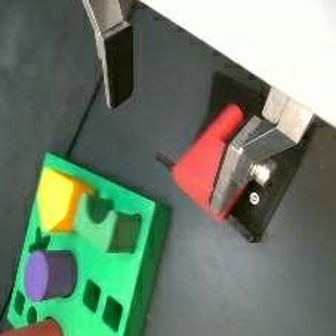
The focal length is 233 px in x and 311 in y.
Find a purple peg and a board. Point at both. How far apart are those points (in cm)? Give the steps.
Purple peg: pixel (49, 274), depth ≈ 29.4 cm
Board: pixel (137, 301), depth ≈ 29.7 cm
Difference across the image ≈ 11.4 cm
Depth difference = 29.7 − 29.4 = 0.3 cm
Straight-line distance = √(difference across the image² + depth difference²) = √(11.4² + 0.3²) = 11.4 cm
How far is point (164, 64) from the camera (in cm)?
36.2
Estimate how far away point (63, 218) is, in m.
0.290
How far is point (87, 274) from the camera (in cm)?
32.3
